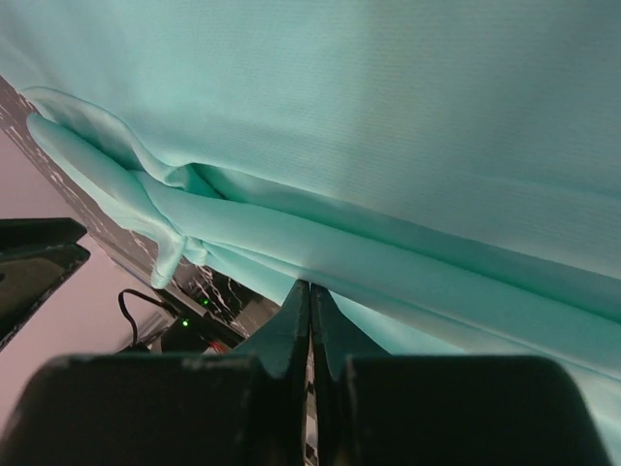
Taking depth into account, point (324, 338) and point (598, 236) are 2.5 inches apart.
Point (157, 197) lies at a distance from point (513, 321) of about 6.3 inches.
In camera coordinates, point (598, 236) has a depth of 3.1 inches.
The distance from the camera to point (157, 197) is 7.2 inches.
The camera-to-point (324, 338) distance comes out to 3.4 inches.
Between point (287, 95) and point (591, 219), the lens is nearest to point (591, 219).
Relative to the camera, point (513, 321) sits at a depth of 3.9 inches.
